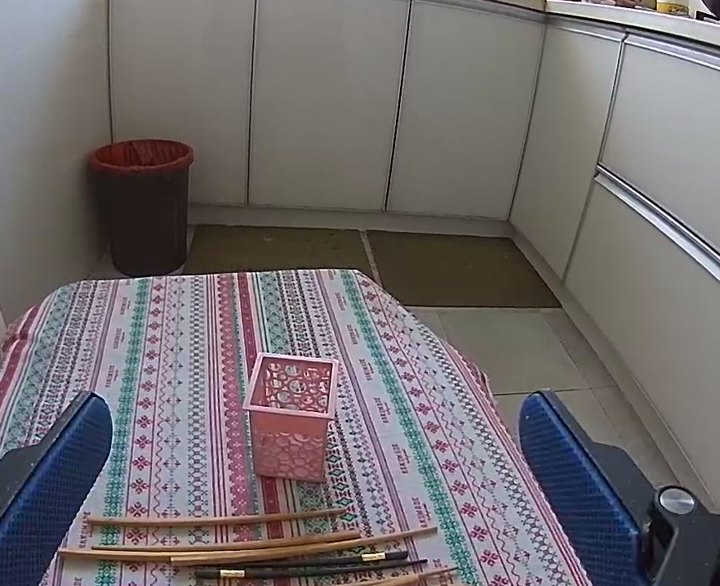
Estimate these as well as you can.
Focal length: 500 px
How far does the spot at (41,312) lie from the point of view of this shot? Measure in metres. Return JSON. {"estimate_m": 0.602}
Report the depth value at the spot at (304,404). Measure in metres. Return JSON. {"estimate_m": 0.490}
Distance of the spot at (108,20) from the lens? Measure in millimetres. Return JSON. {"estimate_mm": 1048}
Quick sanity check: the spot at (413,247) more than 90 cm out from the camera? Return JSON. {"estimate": true}
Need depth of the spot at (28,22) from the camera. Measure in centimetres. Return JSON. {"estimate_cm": 66.7}
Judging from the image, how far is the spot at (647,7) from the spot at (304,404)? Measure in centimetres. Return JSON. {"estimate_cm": 157.6}
